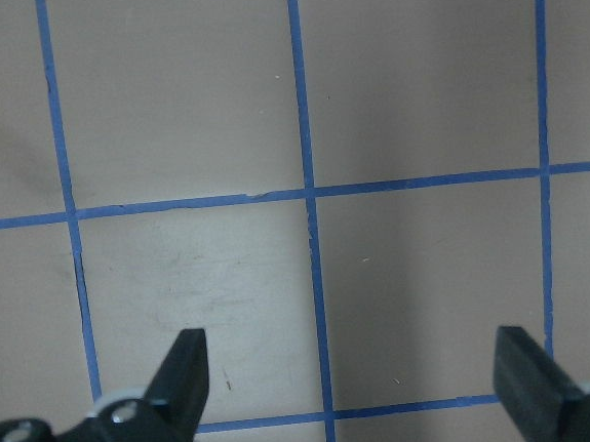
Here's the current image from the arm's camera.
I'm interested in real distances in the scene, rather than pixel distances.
line length the spot at (397, 432) to the spot at (377, 153) = 30 cm
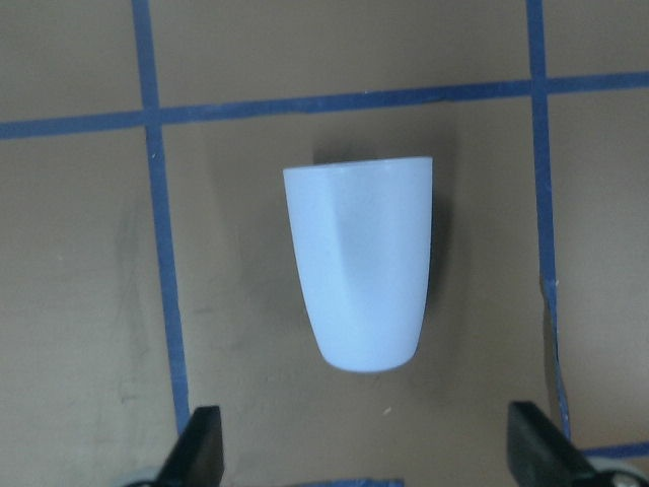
line length the spot at (81, 55) to the spot at (67, 252) = 12 cm
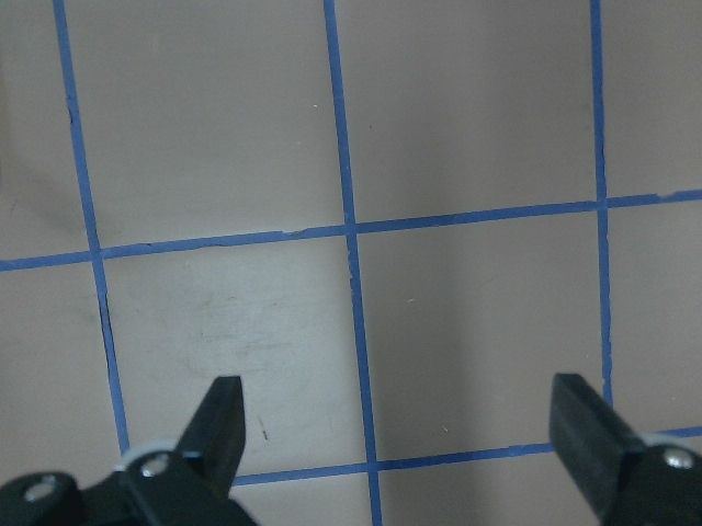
line length the spot at (517, 73) to the spot at (163, 346) = 42 cm
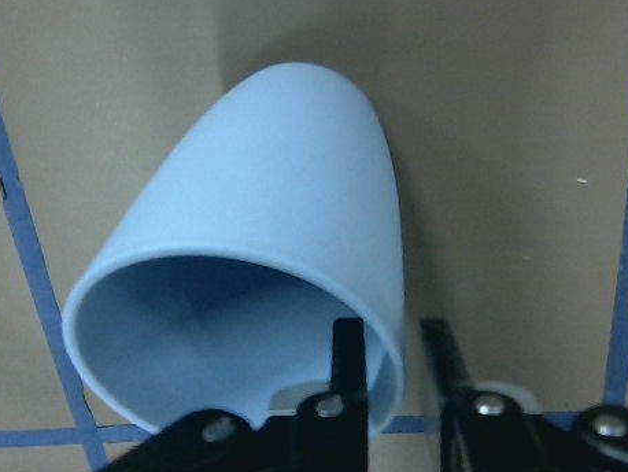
line length the spot at (70, 351) to the spot at (561, 139) = 17 cm
